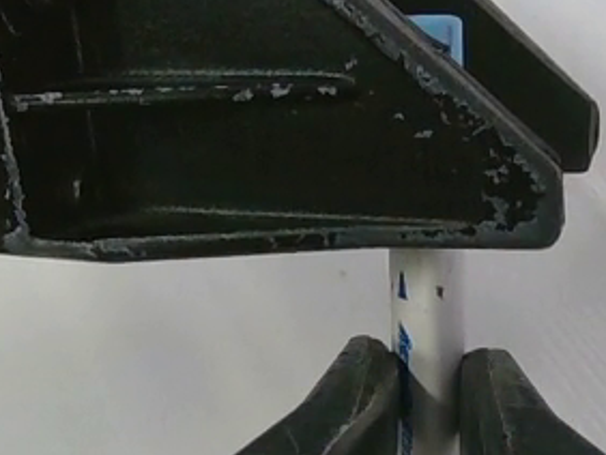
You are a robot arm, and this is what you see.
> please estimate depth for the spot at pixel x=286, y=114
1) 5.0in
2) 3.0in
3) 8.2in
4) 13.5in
1)
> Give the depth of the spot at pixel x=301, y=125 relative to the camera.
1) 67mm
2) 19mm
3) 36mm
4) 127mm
4)
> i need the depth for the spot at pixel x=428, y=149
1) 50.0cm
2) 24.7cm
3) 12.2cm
3)
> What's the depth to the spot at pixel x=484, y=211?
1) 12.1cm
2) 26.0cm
1)
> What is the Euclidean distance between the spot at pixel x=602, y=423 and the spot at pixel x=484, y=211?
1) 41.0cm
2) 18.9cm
2)
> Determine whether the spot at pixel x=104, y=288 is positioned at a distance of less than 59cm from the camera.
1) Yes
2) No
1)
